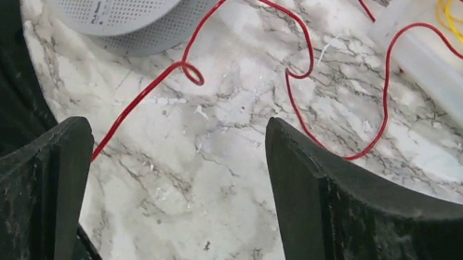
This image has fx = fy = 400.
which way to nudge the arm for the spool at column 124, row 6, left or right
left
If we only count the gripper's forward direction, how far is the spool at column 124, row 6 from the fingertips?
around 0.230m
